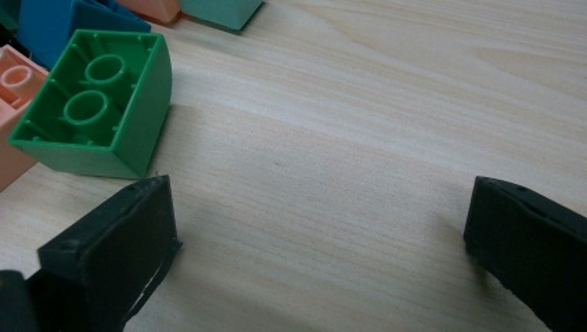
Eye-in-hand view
- How long do you think the green toy brick is (cm)? Format: JSON
- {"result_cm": 5.2}
